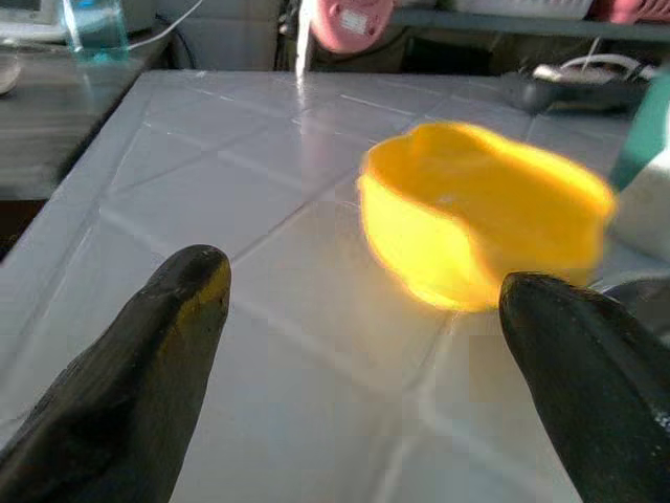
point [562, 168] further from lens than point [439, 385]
Yes
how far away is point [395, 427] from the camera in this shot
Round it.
14 cm
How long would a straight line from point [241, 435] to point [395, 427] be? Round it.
5 cm
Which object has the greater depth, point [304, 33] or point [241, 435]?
Point [304, 33]
